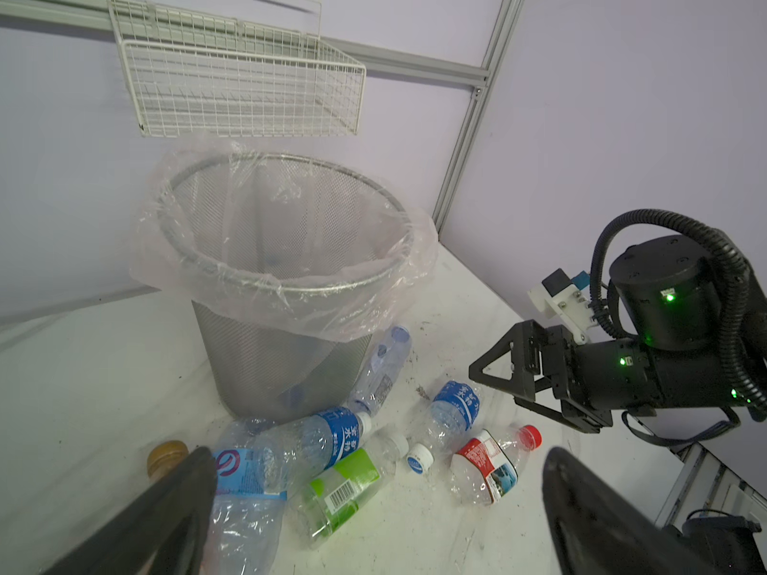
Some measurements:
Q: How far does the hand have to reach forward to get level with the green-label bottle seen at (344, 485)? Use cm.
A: Roughly 17.1 centimeters.
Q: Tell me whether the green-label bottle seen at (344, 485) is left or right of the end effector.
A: Left.
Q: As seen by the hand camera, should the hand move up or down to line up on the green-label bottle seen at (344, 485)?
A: Down.
